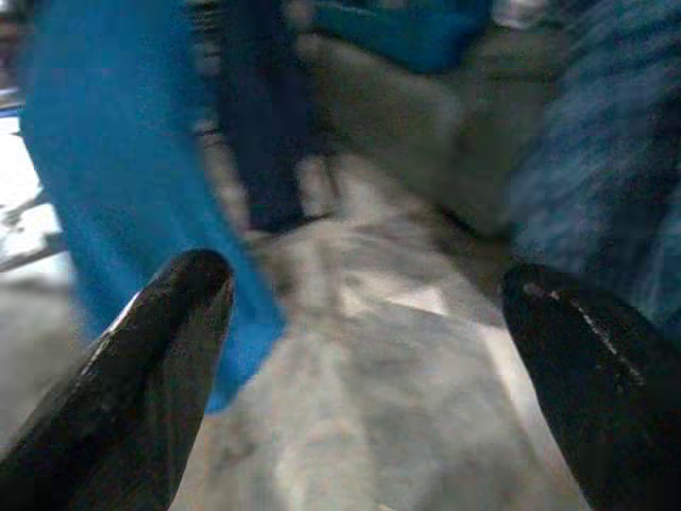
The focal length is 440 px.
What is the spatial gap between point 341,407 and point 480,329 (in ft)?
1.164

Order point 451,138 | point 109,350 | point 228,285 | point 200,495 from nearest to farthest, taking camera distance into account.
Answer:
point 109,350 → point 228,285 → point 200,495 → point 451,138

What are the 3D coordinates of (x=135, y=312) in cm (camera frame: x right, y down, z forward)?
(-3.3, 0.9, 6.9)

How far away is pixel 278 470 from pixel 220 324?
78.2 cm

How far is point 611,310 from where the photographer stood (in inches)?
2.76

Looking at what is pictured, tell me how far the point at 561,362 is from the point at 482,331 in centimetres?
92.3

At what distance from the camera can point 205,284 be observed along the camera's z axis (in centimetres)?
8.4

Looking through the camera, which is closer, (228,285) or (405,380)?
(228,285)

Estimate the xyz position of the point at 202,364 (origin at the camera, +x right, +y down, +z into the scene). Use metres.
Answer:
(-0.027, 0.021, 0.082)

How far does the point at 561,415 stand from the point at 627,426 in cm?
1.7

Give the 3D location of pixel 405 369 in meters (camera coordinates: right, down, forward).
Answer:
(0.130, 0.235, 0.892)

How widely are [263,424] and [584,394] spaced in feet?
2.757

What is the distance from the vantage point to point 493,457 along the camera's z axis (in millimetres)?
775

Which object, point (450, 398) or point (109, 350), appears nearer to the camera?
point (109, 350)

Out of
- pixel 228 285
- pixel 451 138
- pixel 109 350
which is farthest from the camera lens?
pixel 451 138

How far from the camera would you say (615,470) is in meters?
0.065

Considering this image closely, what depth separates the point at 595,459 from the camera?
2.73 inches

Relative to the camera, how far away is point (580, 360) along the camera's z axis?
2.83 inches

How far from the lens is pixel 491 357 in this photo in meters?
0.903

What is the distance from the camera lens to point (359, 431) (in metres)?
0.811

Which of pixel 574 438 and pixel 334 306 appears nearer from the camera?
pixel 574 438

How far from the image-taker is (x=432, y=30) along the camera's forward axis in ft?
2.899

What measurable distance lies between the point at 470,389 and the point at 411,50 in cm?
74.2
